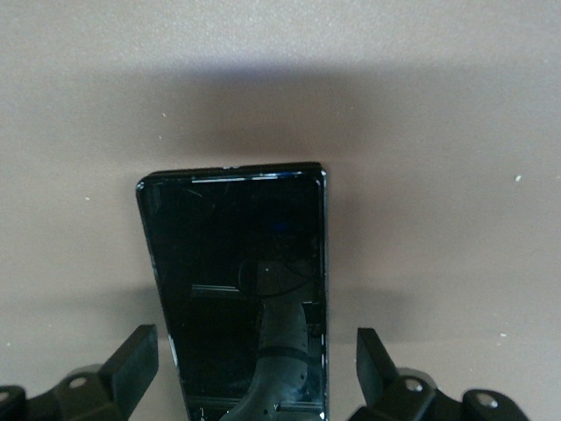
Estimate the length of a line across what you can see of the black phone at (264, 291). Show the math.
Real size ≈ 6.9 cm
Edges: (160, 293), (325, 291)
Size in pixels = √((325 - 160)² + (293 - 291)²) = 165 px
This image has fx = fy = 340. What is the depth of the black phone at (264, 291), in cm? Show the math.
Distance = focal length · real size / size in pixels = 340 · 6.9 / 165 = 14.2 cm
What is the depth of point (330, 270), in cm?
14.8
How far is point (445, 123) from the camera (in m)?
0.122
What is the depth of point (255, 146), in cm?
12.7
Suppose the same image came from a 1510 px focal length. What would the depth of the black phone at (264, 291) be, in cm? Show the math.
Distance = focal length · real size / size in pixels = 1510 · 6.9 / 165 = 63.1 cm
